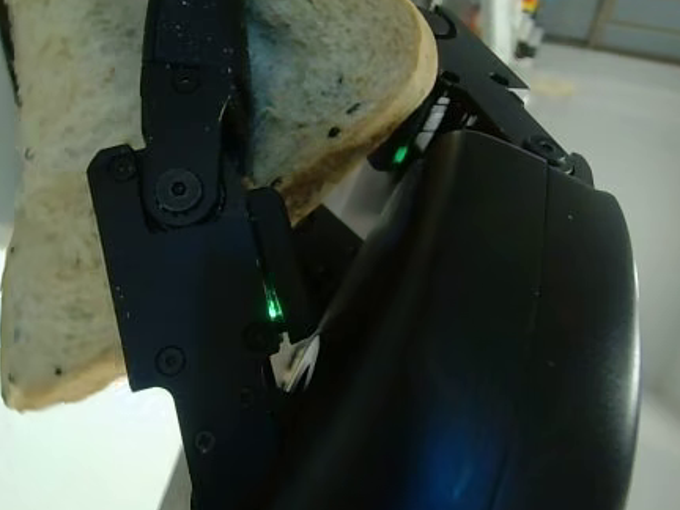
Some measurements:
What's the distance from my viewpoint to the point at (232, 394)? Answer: Roughly 2.9 in from the viewpoint.
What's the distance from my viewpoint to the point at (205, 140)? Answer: Roughly 3.0 in from the viewpoint.
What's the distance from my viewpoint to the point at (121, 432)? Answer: Roughly 20.0 in from the viewpoint.
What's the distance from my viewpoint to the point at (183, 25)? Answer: Roughly 3.2 in from the viewpoint.
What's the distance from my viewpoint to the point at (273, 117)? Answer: Roughly 3.8 in from the viewpoint.
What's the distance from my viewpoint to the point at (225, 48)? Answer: Roughly 3.2 in from the viewpoint.
